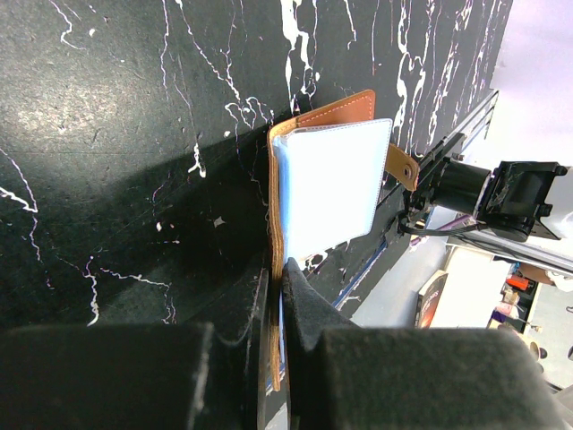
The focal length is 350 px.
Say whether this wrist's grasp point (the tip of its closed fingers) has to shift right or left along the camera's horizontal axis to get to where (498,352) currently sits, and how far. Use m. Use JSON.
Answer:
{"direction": "right", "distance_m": 0.022}

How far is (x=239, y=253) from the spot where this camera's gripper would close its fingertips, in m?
0.049

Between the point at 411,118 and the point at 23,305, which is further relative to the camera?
the point at 411,118

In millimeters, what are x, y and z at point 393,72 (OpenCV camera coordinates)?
(88, -113, 270)

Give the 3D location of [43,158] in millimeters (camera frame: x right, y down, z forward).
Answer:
(-70, -18, 103)

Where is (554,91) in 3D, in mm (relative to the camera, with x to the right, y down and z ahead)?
(454, -208, 574)

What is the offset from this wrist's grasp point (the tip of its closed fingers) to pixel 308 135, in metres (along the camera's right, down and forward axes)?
(0.015, -0.057, 0.013)

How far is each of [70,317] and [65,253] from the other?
0.026 metres

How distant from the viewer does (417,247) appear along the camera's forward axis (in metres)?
0.552

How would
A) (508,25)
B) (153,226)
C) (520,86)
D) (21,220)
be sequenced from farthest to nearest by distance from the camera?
(520,86)
(508,25)
(153,226)
(21,220)

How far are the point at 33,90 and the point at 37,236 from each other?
0.145 feet

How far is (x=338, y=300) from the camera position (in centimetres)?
34.5

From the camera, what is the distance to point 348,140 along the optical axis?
7.17 inches

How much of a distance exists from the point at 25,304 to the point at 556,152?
0.781 meters

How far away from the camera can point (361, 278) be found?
14.66 inches

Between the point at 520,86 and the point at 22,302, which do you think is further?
the point at 520,86

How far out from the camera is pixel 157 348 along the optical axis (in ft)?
0.107

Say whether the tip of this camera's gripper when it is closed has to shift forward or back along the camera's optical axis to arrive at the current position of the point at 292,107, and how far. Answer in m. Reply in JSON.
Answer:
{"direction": "forward", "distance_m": 0.038}

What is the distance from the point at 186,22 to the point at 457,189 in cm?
40.1

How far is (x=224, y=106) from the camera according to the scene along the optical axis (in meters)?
0.151

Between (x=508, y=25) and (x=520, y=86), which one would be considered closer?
(x=508, y=25)

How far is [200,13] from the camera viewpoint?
0.418ft

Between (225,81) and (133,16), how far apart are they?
1.74 inches

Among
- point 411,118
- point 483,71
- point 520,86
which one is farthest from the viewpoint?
point 520,86

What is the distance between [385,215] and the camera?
376 mm

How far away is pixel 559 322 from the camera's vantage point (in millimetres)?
2773

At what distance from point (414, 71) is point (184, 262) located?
0.259 metres
